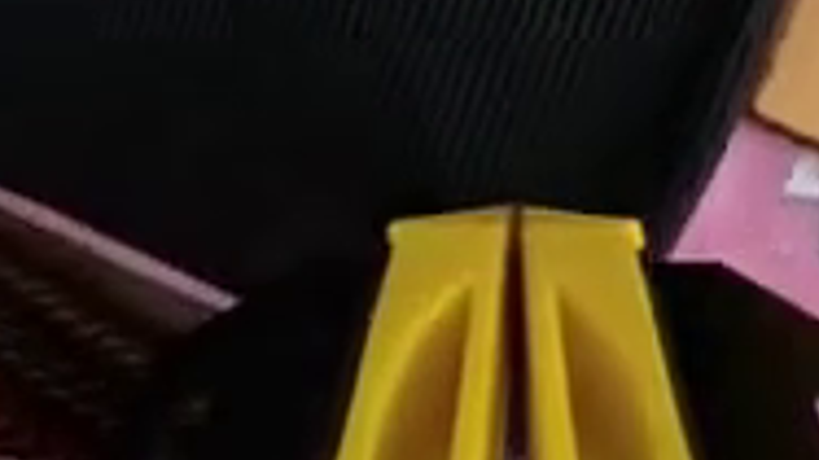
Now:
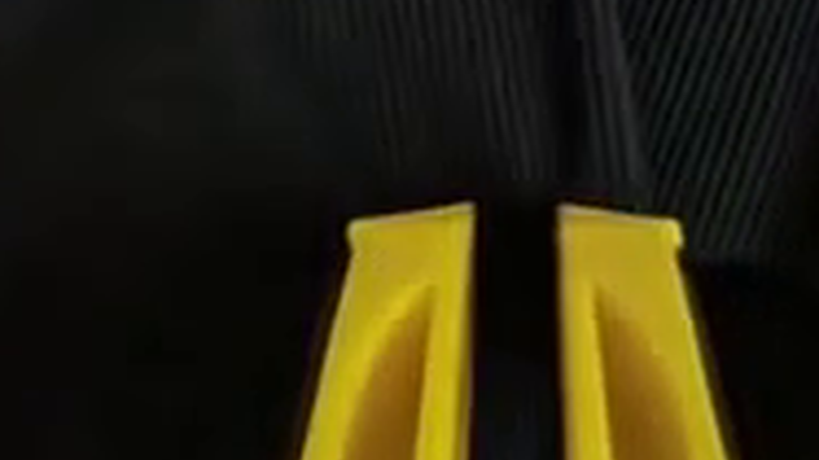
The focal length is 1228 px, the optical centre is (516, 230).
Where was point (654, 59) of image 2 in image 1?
out of view
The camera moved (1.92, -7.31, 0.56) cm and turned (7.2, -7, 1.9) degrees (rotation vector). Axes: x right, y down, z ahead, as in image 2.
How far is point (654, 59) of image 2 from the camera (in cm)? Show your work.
Same point in image 1: out of view, so can't triangulate
Depth ~ 17.6 cm
